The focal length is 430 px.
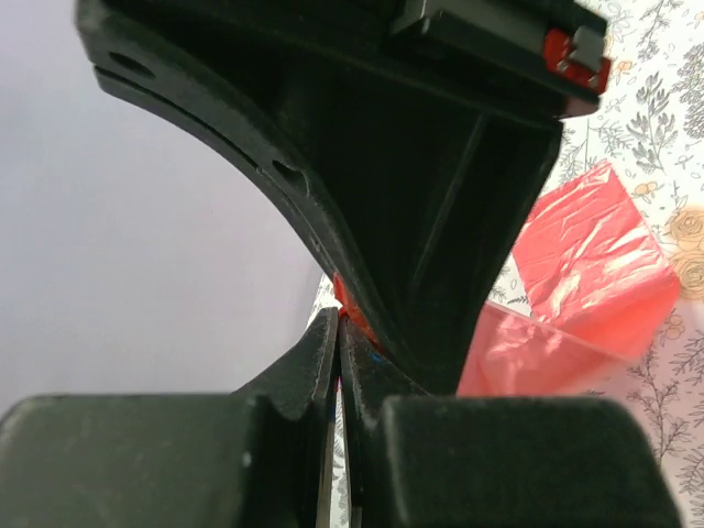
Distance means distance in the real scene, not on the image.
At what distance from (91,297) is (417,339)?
49.9 cm

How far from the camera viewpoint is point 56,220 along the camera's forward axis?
481mm

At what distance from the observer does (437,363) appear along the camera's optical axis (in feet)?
0.387

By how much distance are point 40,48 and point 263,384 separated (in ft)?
1.877

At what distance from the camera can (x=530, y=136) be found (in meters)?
0.102

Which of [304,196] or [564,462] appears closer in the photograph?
[564,462]

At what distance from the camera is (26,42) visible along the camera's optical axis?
46.6 cm

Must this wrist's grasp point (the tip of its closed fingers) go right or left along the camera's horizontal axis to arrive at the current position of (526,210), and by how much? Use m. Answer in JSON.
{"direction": "right", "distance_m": 0.047}

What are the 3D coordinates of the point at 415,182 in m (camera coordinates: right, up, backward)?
(0.017, 0.020, -0.100)

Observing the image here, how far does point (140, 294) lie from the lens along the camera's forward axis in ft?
1.754

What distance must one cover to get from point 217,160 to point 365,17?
565 mm

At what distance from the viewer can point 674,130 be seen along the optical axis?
370 mm

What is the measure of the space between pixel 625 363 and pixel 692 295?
0.070 meters

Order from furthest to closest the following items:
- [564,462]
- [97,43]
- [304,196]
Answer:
1. [304,196]
2. [97,43]
3. [564,462]

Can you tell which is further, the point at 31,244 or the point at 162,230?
the point at 162,230

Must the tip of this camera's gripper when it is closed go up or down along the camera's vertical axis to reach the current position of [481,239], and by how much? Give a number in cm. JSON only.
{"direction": "up", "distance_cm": 2.6}

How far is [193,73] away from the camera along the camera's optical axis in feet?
0.224

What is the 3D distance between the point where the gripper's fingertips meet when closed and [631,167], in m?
0.369

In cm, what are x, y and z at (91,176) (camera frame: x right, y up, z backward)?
(-29.7, 10.8, -50.4)

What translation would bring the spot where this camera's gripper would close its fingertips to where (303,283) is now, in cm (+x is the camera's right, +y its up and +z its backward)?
(-6.2, -0.6, -53.3)

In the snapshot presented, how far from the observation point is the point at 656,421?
1.011ft

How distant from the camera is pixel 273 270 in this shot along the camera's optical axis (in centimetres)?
65.1

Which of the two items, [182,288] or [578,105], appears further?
[182,288]

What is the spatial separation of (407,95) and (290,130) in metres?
0.026

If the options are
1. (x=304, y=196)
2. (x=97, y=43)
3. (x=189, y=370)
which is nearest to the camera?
(x=97, y=43)

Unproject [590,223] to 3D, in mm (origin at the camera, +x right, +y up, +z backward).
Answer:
(227, 41, -394)

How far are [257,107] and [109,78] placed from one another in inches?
1.51
